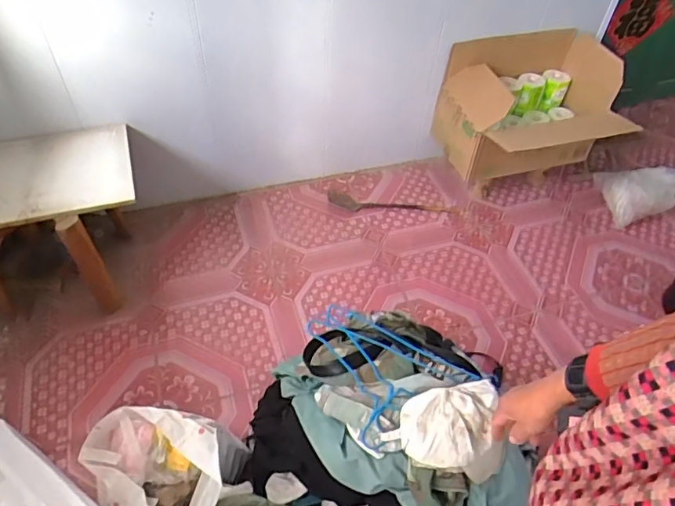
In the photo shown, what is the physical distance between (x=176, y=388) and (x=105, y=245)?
593 millimetres

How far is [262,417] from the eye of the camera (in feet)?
3.97

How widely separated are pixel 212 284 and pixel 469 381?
932mm

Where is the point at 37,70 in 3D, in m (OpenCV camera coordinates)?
(-0.839, -0.512, 1.435)

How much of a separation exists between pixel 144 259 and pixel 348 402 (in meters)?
0.99

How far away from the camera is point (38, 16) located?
133.6 cm

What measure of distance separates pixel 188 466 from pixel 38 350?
684 millimetres

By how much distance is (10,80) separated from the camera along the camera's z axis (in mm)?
1420

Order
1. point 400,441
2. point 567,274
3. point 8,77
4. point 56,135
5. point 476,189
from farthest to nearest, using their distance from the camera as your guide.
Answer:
point 476,189, point 567,274, point 56,135, point 8,77, point 400,441

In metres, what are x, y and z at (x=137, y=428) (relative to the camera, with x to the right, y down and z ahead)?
(-0.445, 0.390, 1.143)

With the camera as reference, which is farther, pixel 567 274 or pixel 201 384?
pixel 567 274

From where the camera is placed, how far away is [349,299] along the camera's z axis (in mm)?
1670

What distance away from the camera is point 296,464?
1071mm

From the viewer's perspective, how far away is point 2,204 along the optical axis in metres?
1.38

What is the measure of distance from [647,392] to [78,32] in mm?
1584

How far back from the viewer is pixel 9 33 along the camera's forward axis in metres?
1.34

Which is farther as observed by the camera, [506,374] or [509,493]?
[506,374]

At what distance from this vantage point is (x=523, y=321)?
1643 mm

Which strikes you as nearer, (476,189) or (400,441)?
(400,441)

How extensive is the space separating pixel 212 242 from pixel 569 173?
4.716 ft

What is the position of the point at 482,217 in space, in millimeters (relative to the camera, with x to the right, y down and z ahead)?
(552, -136, 1955)

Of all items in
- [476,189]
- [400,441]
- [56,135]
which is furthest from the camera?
[476,189]

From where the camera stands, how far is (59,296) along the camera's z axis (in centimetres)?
168.5
